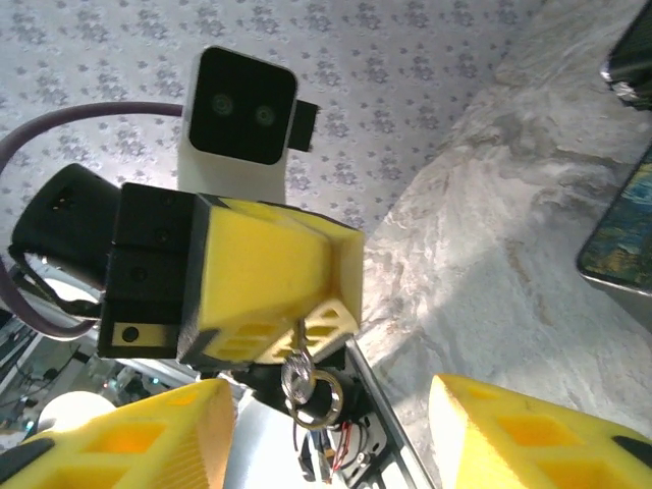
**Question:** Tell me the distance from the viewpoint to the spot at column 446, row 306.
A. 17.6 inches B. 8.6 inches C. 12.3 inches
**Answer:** A. 17.6 inches

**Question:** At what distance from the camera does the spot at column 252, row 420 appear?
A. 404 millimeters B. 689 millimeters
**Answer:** B. 689 millimeters

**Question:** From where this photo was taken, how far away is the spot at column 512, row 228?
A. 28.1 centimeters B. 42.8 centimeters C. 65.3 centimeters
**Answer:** B. 42.8 centimeters

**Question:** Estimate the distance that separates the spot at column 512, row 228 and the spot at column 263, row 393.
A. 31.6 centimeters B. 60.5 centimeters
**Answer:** A. 31.6 centimeters

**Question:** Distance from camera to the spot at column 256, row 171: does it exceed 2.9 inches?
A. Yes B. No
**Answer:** A. Yes

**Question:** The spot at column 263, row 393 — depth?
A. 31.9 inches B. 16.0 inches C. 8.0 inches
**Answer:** B. 16.0 inches

